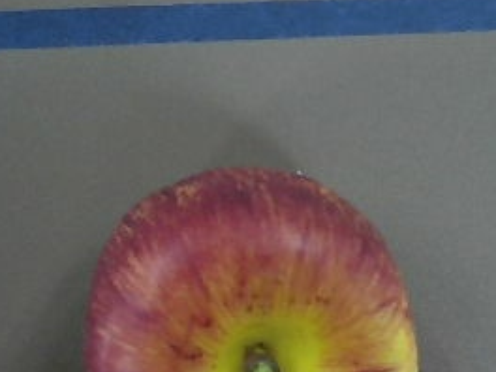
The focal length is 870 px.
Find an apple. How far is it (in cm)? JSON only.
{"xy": [250, 324], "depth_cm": 15.8}
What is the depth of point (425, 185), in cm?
21.9
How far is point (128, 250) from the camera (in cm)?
16.2
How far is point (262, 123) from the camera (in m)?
0.216
